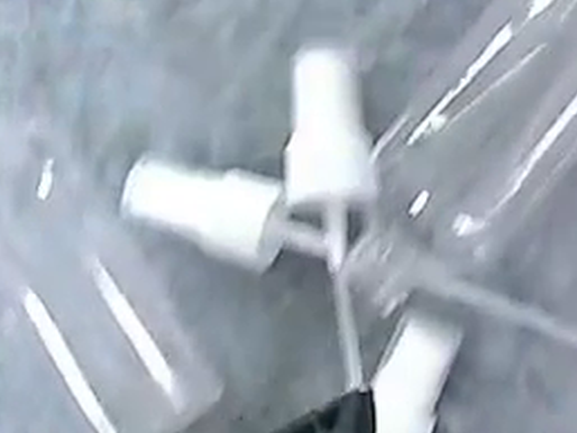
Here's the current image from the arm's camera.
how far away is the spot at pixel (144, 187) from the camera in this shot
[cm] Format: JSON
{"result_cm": 30.0}
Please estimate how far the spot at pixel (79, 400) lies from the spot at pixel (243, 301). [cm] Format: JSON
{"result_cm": 5.6}
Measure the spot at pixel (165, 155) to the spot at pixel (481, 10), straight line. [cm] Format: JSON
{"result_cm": 10.0}
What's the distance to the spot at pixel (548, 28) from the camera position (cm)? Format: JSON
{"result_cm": 27.3}
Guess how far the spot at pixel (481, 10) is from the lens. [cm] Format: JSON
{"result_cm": 27.9}
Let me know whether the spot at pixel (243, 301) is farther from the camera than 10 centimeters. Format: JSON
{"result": true}
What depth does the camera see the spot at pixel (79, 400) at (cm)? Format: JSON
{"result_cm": 30.7}
